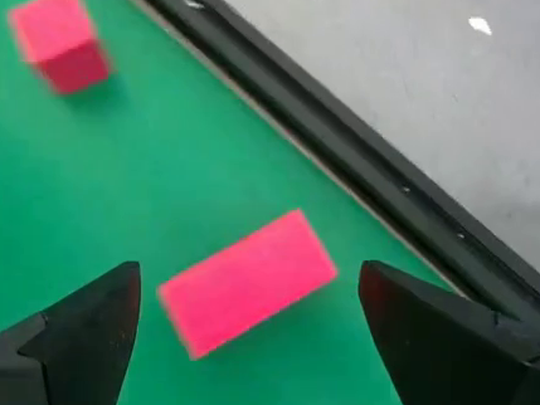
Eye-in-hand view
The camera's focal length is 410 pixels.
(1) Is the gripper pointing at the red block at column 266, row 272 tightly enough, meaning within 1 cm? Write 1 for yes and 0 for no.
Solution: 0
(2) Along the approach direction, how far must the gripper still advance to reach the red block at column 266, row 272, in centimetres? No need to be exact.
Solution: 4 cm
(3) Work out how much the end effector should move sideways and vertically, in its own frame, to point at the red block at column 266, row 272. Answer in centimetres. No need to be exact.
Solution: right: 1 cm, down: 2 cm
